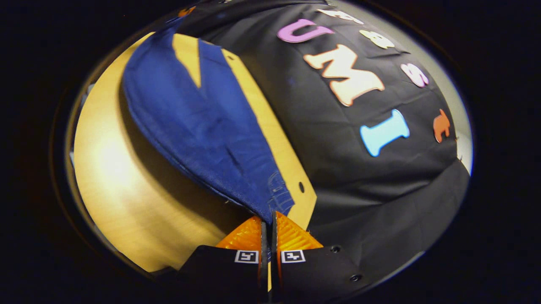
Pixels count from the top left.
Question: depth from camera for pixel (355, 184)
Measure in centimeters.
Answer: 62.5 centimeters

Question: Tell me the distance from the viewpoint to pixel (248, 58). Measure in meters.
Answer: 0.641 meters

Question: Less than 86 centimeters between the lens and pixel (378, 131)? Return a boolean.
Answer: True

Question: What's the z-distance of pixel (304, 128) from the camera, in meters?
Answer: 0.646 meters

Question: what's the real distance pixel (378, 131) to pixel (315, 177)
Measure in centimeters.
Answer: 43.7 centimeters

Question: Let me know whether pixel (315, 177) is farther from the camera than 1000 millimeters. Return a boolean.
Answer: False

